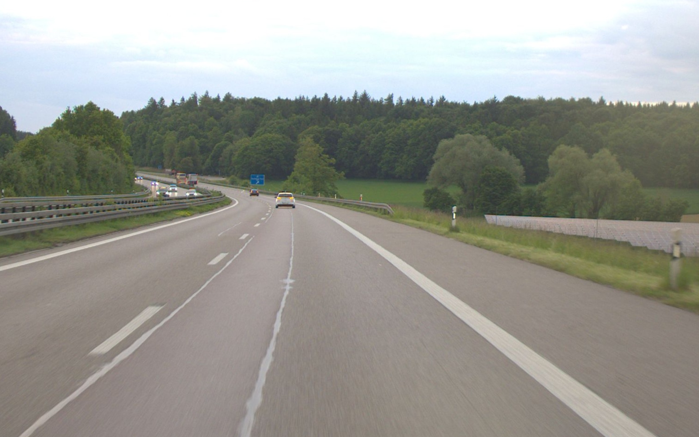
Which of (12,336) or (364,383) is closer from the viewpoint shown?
(364,383)

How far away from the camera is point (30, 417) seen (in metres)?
10.5

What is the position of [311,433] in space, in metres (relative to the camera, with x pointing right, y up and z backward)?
(-0.23, -1.33, -9.96)

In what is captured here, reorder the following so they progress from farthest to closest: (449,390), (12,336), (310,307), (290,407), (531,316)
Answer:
(310,307) > (531,316) > (12,336) > (449,390) > (290,407)

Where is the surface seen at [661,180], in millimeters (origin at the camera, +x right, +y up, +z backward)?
(5116, 626, -26265)

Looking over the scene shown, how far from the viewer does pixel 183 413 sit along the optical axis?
10.7 metres

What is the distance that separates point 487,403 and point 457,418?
83cm

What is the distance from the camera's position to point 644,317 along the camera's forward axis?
19.2 m

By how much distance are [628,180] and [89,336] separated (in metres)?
12.4

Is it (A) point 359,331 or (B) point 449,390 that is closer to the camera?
(B) point 449,390

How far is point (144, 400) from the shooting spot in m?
11.3

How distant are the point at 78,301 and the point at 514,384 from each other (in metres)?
10.3

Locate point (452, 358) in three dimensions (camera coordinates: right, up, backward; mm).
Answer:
(930, -1255, -14372)

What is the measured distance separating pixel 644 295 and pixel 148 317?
26.7 ft

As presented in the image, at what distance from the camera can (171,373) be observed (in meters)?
13.0

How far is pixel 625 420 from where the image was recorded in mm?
10637

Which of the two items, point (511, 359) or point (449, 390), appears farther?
point (511, 359)

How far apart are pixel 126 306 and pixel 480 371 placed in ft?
26.3

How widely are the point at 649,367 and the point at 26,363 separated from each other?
540cm

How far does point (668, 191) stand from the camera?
26059mm

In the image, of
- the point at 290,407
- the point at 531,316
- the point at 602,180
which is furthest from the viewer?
the point at 602,180

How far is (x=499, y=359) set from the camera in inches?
567

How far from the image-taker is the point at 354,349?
15.1m
